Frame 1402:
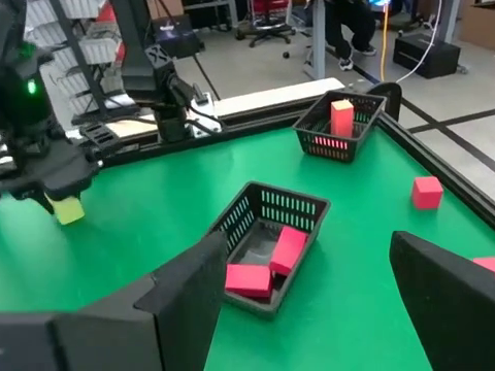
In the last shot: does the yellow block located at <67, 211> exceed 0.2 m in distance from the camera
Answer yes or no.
yes

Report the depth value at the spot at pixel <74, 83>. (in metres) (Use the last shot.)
2.54

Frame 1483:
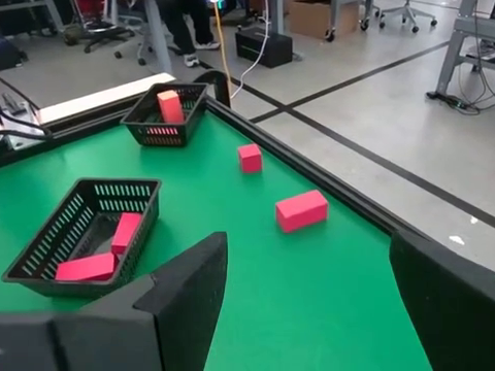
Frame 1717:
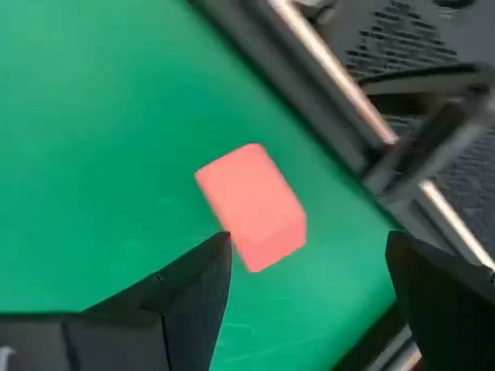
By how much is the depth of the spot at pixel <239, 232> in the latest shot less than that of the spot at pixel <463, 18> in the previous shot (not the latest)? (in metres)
1.99

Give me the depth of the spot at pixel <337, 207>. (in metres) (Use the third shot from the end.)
0.45

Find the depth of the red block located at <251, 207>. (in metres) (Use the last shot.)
0.13

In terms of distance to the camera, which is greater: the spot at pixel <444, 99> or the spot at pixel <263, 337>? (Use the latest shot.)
spot at pixel <263, 337>

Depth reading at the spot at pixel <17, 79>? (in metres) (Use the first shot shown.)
0.34

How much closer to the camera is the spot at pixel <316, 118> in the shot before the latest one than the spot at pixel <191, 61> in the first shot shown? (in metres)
1.35

